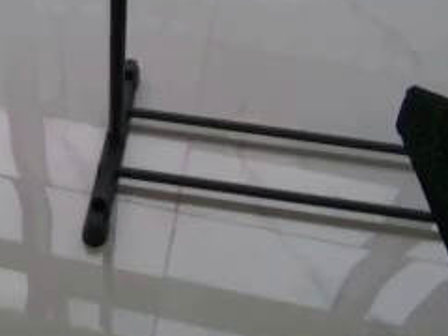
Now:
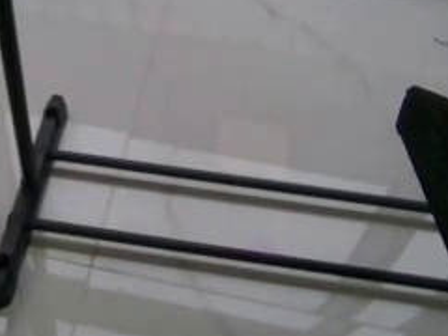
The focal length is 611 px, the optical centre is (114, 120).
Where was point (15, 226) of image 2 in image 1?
[107, 173]
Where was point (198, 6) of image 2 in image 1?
out of view
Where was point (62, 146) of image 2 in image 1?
[139, 104]
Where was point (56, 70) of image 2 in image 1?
hidden
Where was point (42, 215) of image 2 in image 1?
[127, 164]
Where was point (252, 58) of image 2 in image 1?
[305, 30]
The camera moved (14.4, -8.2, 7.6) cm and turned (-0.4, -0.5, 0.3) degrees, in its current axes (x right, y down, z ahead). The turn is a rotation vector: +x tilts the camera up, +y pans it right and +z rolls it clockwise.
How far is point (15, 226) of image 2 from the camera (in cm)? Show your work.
In image 1: (107, 173)
Lens distortion: small
Corrected for the turn = (107, 173) rotated by (0.4, 0.5, -0.3) degrees = (113, 169)
Disparity in x = 113 − 15 = 98 px
Pixels from centre = 113 − 114 = -1 px
Depth = (focal length × move right − pixels from centre × move ahead) ÷ disparity = (611 × 14.4 − (-1) × 7.6) ÷ 98 = (8798.4 − (-7.6)) ÷ 98 = 8806 ÷ 98 = 89.9 cm
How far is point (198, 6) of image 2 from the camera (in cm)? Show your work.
In image 1: out of view, so can't triangulate
Depth ≈ 135.8 cm
